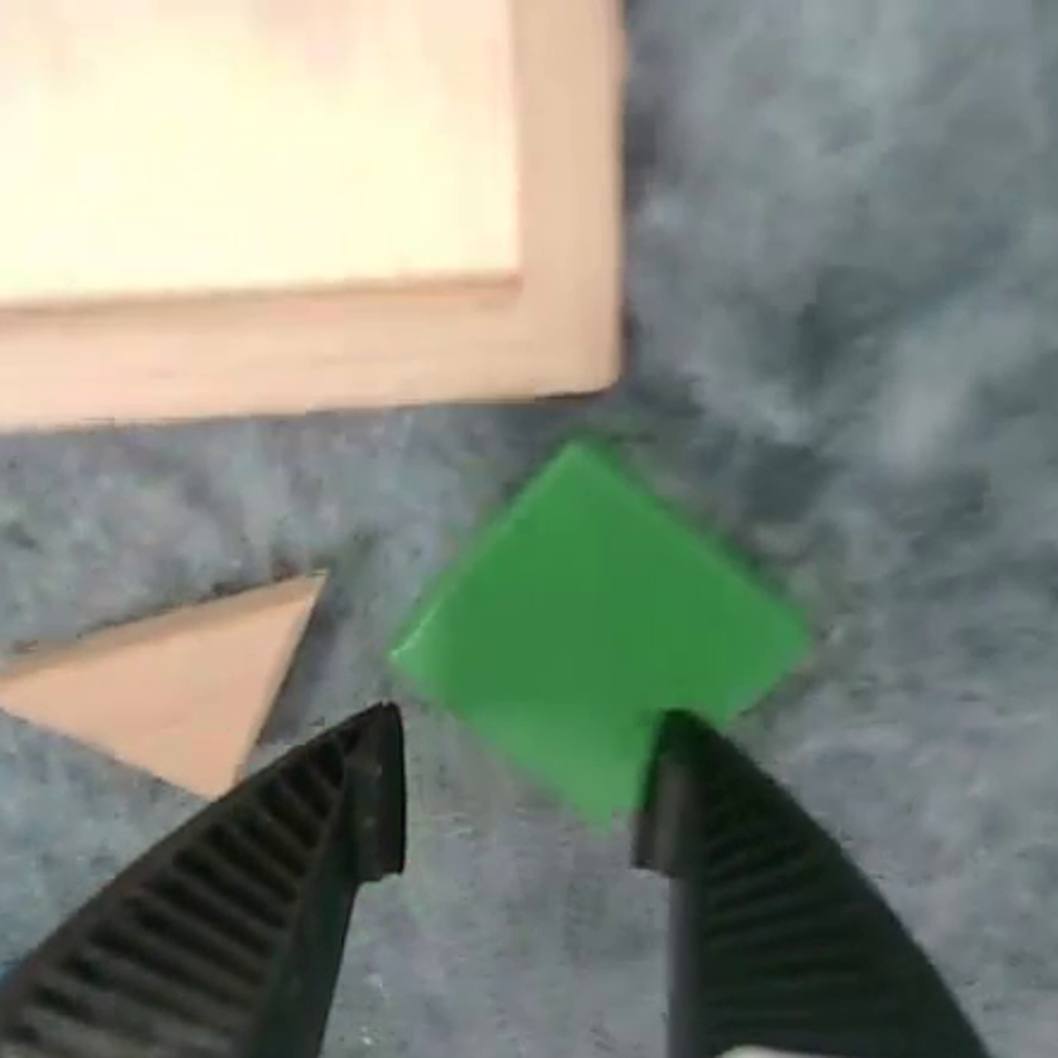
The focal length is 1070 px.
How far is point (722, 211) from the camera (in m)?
0.112
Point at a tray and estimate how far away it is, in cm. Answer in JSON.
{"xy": [571, 216], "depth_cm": 10.5}
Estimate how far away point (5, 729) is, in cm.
14.4
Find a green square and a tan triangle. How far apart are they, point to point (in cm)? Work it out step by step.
Green square: pixel (600, 626), depth ≈ 12.3 cm
Tan triangle: pixel (165, 681), depth ≈ 12.8 cm
Gap across the image ≈ 5.2 cm
Depth gap = 12.8 − 12.3 = 0.5 cm
Distance = √(gap across the image² + depth gap²) = √(5.2² + 0.5²) = 5.2 cm
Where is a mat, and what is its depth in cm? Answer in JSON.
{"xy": [1032, 359], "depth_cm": 11.7}
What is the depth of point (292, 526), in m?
0.129
